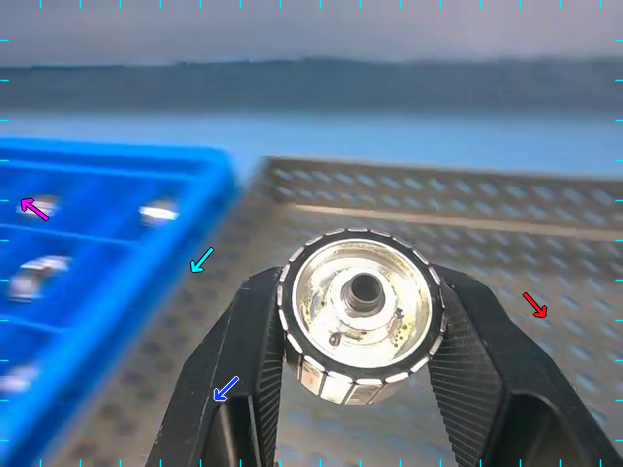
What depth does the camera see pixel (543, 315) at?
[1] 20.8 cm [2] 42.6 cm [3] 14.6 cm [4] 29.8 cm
[1]
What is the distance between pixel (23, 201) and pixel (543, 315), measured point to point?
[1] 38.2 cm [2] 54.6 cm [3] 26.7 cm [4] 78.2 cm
[1]
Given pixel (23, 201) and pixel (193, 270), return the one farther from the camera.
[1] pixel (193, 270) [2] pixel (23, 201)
[2]
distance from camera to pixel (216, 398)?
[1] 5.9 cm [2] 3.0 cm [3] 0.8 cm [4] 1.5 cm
[1]
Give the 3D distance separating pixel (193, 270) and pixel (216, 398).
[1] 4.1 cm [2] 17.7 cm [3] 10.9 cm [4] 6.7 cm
[2]
